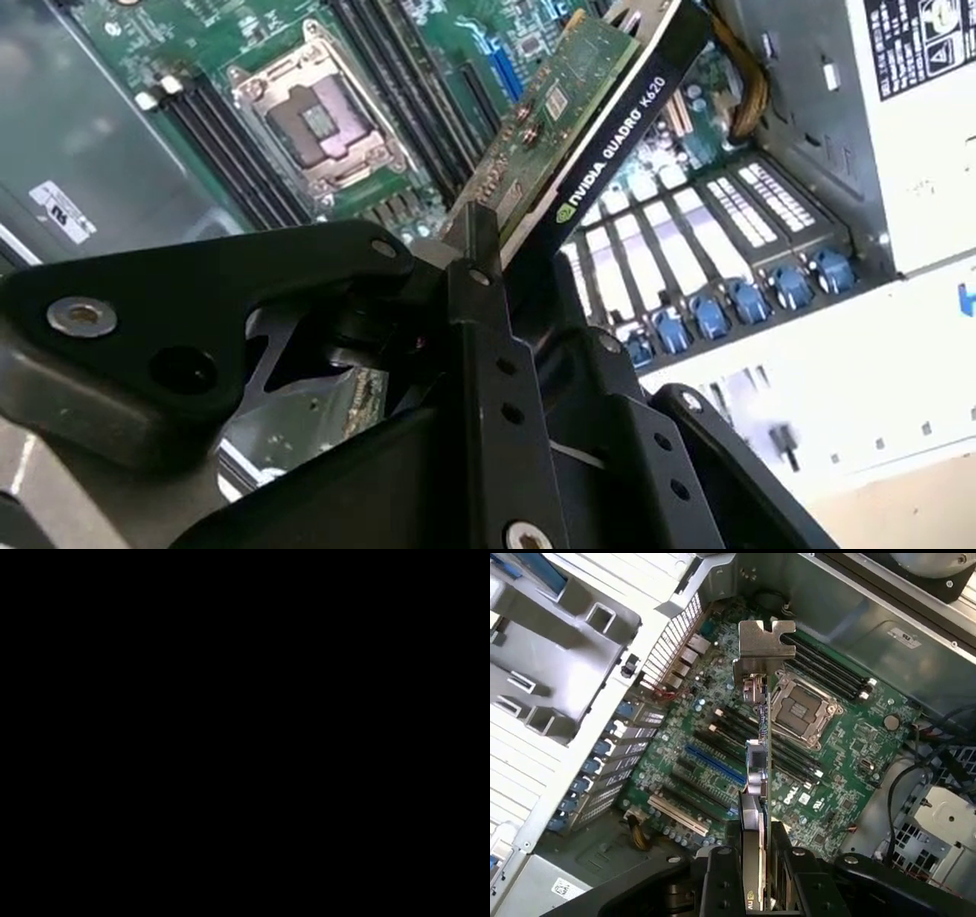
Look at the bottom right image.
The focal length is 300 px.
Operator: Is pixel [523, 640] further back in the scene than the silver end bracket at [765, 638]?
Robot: Yes
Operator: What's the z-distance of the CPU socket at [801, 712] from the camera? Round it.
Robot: I'd say 39 cm.
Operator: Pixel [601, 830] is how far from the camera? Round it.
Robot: About 33 cm.
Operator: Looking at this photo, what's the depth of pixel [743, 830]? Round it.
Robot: The camera is 15 cm from pixel [743, 830].
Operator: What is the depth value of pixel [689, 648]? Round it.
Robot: I'd estimate 36 cm.
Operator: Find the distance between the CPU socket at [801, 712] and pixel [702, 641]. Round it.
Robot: That's roughly 15 cm.
